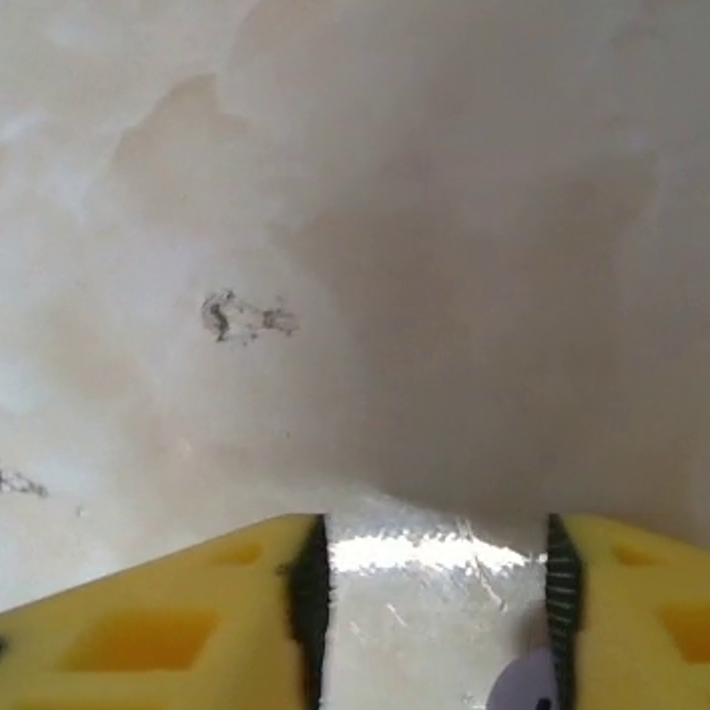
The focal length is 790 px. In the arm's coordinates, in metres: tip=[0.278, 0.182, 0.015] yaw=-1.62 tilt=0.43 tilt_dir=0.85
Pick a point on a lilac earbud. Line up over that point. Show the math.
Lilac earbud: pixel (522, 678)
Going straight down, the gripper lands at: (458, 525)
Gap right in the image ≈ 0.009 m
Gap up in the image ≈ -0.017 m
Image right, in the arm's axes = (cos(yaw), sin(yaw)) = (cos(-1.62), sin(-1.62)) = (-0.049, -0.999)
Image up, in the arm's axes = (-sin(yaw), cos(yaw)) = (0.999, -0.049)
Move = gap right * image right + gap up * image up = 0.009 * (-0.049, -0.999) + (-0.017) * (0.999, -0.049) = (-0.017, -0.008) m
Target = tip + move = (0.278, 0.182) + (-0.017, -0.008) = (0.261, 0.174) m
Distance to move = sqrt((-0.017)^2 + (-0.008)^2) = 0.019 m
Lined up before moving (within 0.02 m)? 0.019 < 0.02, so yes
